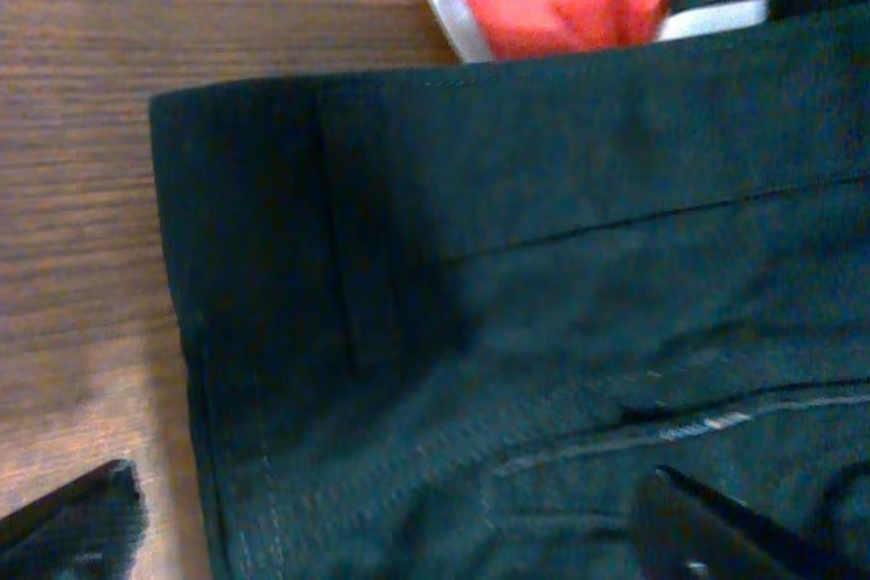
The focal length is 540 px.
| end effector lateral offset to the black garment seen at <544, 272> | 4.4 cm to the right |
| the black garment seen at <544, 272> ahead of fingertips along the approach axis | 6.8 cm |
